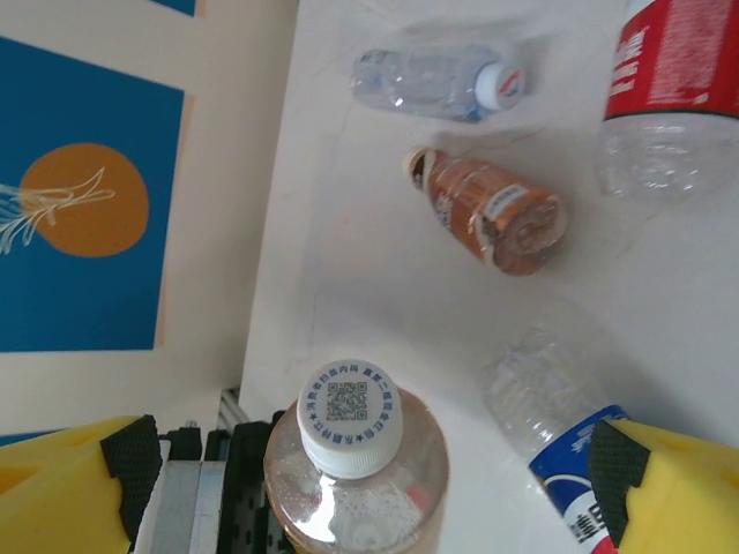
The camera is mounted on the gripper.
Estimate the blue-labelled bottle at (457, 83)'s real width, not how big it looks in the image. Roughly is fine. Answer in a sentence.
I'd estimate 5 centimeters.
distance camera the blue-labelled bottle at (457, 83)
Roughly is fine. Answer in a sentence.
It's about 33 centimeters away.
